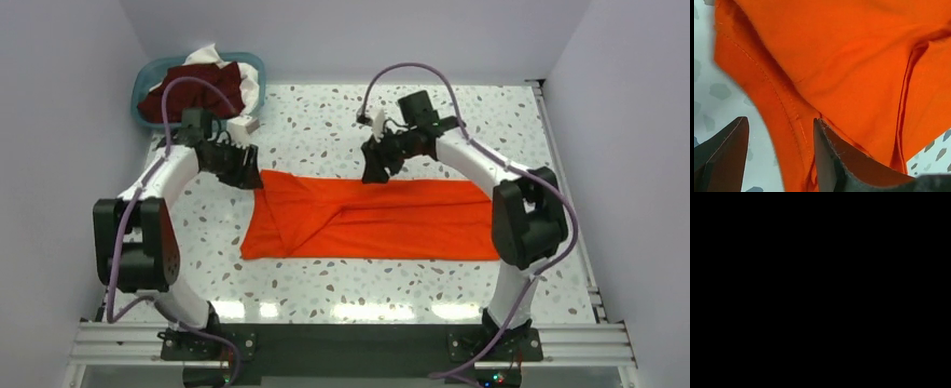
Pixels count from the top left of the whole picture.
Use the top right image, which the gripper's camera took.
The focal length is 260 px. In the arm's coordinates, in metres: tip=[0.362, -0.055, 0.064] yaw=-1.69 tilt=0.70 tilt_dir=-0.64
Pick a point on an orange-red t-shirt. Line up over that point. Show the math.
Orange-red t-shirt: at (855, 45)
Where the gripper would land: (756, 97)
Gap right in the image ≈ 0.081 m
Gap up in the image ≈ 0.037 m
Image right, in the arm's axes = (cos(yaw), sin(yaw)) = (cos(-1.69), sin(-1.69)) = (-0.119, -0.993)
Image up, in the arm's axes = (-sin(yaw), cos(yaw)) = (0.993, -0.119)
Move = gap right · image right + gap up · image up = 0.081 · (-0.119, -0.993) + 0.037 · (0.993, -0.119) = (0.027, -0.085) m
Target = tip + move = (0.362, -0.055) + (0.027, -0.085) = (0.389, -0.140) m
Length of the move = √(0.027² + (-0.085)²) = 0.089 m
Lined up to begin with (within 0.02 m)? 0.089 ≥ 0.02, so no
